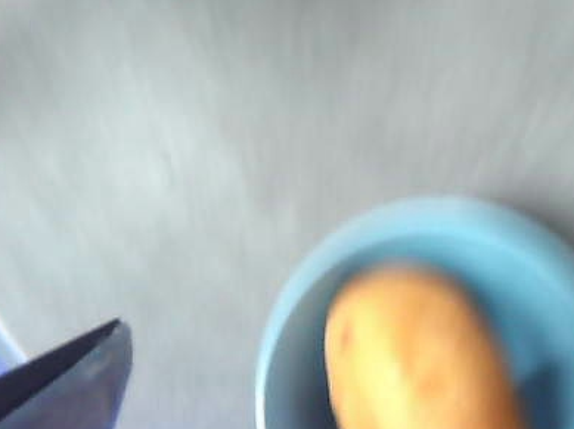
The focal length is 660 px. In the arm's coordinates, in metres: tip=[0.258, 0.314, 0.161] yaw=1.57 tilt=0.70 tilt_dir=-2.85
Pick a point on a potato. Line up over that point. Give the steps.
Potato: at (425, 409)
Where the gripper would land: (430, 362)
Error right in the picture ≈ -0.002 m
Error up in the picture ≈ -0.014 m
Picture right, in the arm's axes = (cos(yaw), sin(yaw)) = (cos(1.57), sin(1.57)) = (0.001, 1.000)
Picture up, in the arm's axes = (-sin(yaw), cos(yaw)) = (-1.000, 0.001)
Move = error right · picture right + error up · picture up = -0.002 · (0.001, 1.000) + (-0.014) · (-1.000, 0.001) = (0.014, -0.002) m
New position = tip + move = (0.258, 0.314) + (0.014, -0.002) = (0.272, 0.312) m
Length of the move = √(0.014² + (-0.002)²) = 0.014 m
Lined up before the move (within 0.02 m)? 0.014 < 0.02, so yes
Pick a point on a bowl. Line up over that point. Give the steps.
Bowl: at (295, 342)
Where the gripper would land: (430, 362)
Error right in the picture ≈ -0.050 m
Error up in the picture ≈ 0.008 m
Picture right, in the arm's axes = (cos(yaw), sin(yaw)) = (cos(1.57), sin(1.57)) = (0.001, 1.000)
Picture up, in the arm's axes = (-sin(yaw), cos(yaw)) = (-1.000, 0.001)
Move = error right · picture right + error up · picture up = -0.050 · (0.001, 1.000) + 0.008 · (-1.000, 0.001) = (-0.008, -0.050) m
New position = tip + move = (0.258, 0.314) + (-0.008, -0.050) = (0.250, 0.264) m
Length of the move = √((-0.008)² + (-0.050)²) = 0.051 m
Lined up before the move (within 0.02 m)? 0.051 ≥ 0.02, so no
